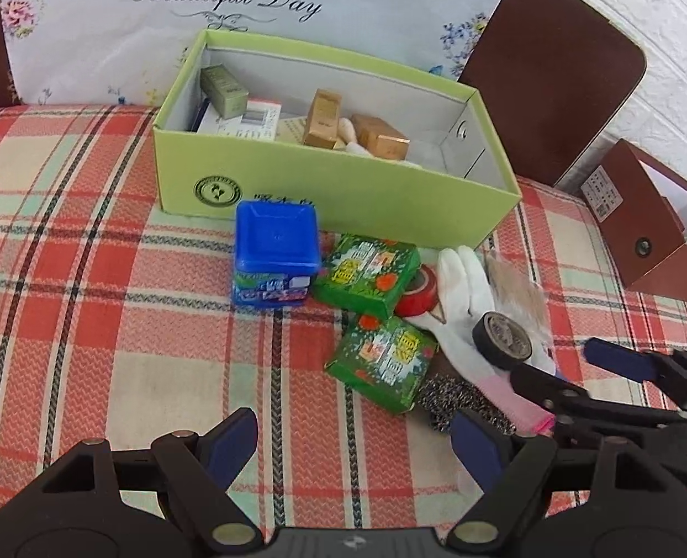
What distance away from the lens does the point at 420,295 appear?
297mm

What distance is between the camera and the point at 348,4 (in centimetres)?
30.7

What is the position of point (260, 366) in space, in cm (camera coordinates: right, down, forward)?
(-5.5, 5.8, 26.5)

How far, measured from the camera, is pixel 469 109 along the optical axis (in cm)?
38.6

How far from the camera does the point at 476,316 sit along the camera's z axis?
29.9 cm

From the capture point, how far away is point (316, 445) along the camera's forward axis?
248mm

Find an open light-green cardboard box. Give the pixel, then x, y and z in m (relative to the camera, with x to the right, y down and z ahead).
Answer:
(326, 184), at (-0.012, -0.067, 0.287)

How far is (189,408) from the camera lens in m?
0.237

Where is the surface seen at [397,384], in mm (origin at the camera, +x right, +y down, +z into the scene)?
(36, 70, 267)

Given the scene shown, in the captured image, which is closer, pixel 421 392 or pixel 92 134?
pixel 421 392

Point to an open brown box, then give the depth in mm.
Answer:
(664,228), 373 mm

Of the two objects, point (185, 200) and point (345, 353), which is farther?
point (185, 200)

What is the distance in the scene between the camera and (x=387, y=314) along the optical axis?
274 millimetres

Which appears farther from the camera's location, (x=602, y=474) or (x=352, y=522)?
(x=352, y=522)

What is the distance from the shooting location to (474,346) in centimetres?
28.4

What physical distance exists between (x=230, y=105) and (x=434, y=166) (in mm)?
223

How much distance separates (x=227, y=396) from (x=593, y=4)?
50.1 centimetres

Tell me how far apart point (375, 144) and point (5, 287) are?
1.071 ft

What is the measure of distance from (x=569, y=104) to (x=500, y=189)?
21.8 centimetres
